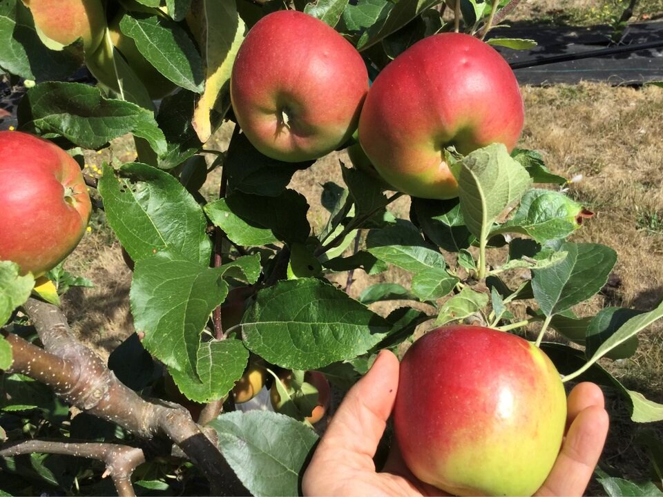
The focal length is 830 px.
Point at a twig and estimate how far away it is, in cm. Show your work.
Location: (218, 259)
Edge pixels: (216, 338), (237, 127)
Size in pixels = sqrt((237 - 216)**2 + (338 - 127)**2) = 212 px
Real size ~ 12.4 cm
Depth = focal length * real size / size in pixels = 830 * 12.4 / 212 = 48.5 cm
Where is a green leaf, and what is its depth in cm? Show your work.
Location: (85, 116)
Edge pixels: (20, 103), (162, 132)
Size in pixels = sqrt((162 - 20)**2 + (132 - 103)**2) = 145 px
Real size ~ 7.5 cm
Depth = focal length * real size / size in pixels = 830 * 7.5 / 145 = 42.9 cm
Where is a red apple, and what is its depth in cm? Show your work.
Location: (438, 112)
Edge pixels: (376, 168), (500, 55)
Size in pixels = sqrt((500 - 376)**2 + (168 - 55)**2) = 168 px
Real size ~ 8.4 cm
Depth = focal length * real size / size in pixels = 830 * 8.4 / 168 = 41.5 cm
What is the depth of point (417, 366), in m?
0.44
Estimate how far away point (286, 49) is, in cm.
42.1
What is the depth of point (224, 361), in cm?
44.1
